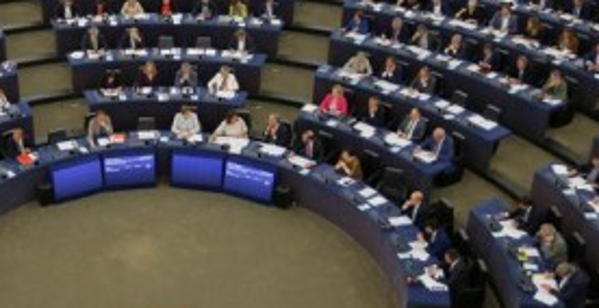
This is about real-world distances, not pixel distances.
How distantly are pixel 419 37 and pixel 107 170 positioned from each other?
7.65 m

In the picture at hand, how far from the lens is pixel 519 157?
69.0 ft

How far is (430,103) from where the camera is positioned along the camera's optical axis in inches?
834

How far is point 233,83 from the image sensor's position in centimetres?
2178

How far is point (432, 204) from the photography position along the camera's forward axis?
18098 mm

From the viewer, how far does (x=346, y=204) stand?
744 inches

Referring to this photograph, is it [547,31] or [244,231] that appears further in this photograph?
[547,31]

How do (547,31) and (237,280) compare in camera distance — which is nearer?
(237,280)

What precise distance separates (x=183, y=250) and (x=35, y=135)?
17.0 ft

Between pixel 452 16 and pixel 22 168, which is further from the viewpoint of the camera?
pixel 452 16

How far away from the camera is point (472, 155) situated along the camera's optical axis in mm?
20606

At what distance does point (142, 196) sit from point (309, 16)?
323 inches

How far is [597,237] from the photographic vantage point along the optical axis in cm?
1735

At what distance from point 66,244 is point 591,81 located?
36.7ft

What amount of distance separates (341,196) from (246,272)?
7.74 feet

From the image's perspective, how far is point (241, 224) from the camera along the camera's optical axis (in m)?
19.3

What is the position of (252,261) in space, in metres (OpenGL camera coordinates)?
(-0.84, -1.94, -18.31)

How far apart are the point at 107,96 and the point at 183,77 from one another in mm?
1672

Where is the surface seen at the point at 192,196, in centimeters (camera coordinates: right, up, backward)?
(-214, -84, -2014)

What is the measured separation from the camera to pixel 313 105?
70.7ft

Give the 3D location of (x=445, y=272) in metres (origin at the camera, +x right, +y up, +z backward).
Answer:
(2.35, -1.93, -16.72)
